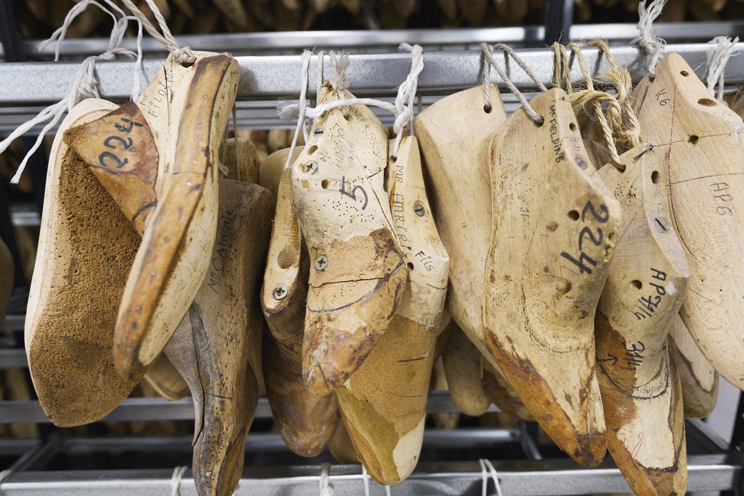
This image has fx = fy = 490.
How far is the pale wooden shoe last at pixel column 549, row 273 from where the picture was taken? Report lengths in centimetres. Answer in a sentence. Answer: From the lens, the pale wooden shoe last at pixel column 549, row 273 is about 35.9 centimeters away.
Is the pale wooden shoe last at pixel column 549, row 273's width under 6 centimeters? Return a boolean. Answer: False
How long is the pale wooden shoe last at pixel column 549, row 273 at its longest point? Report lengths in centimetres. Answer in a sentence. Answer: The overall length of the pale wooden shoe last at pixel column 549, row 273 works out to 27.0 centimeters.
